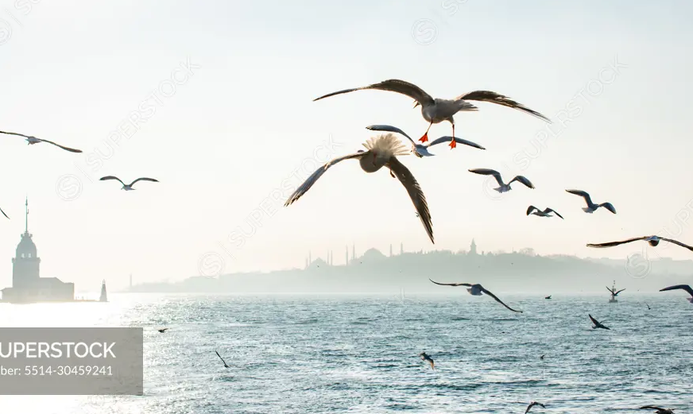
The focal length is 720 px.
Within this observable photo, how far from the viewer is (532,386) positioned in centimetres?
5083

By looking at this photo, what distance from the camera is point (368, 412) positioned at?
4186cm

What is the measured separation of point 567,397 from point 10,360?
200 feet

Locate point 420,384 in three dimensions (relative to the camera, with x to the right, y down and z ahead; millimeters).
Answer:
(5397, 12878, 52528)

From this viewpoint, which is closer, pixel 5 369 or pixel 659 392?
pixel 659 392

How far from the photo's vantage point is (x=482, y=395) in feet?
156

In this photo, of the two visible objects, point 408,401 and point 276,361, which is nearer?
point 408,401

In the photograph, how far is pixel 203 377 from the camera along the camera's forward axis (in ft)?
186

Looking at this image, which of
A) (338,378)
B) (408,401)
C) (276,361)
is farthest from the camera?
(276,361)

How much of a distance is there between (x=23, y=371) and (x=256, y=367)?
2261 centimetres

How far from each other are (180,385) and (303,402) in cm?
1245

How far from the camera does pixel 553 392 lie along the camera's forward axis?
158 feet

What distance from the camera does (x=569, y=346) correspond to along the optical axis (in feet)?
259

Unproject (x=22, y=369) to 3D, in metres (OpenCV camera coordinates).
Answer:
(-31.02, 15.53, 68.93)

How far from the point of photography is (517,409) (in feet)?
139

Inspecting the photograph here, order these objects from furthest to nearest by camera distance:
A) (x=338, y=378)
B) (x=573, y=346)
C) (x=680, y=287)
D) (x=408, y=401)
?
(x=573, y=346) > (x=338, y=378) > (x=408, y=401) > (x=680, y=287)

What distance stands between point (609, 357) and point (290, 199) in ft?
219

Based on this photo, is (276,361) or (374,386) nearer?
(374,386)

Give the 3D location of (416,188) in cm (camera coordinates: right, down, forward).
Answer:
(89, -23, 918)

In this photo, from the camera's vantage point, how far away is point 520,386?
5117 centimetres

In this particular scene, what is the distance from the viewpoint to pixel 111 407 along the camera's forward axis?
4528cm

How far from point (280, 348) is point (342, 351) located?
7530 mm

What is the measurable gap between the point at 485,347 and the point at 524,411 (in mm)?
36937
